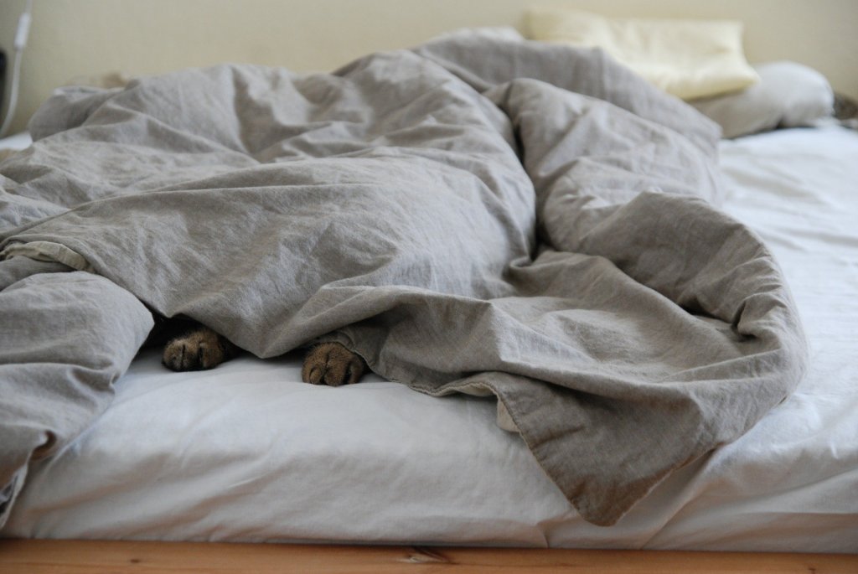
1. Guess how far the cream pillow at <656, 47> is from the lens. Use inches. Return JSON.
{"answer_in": 94.1}
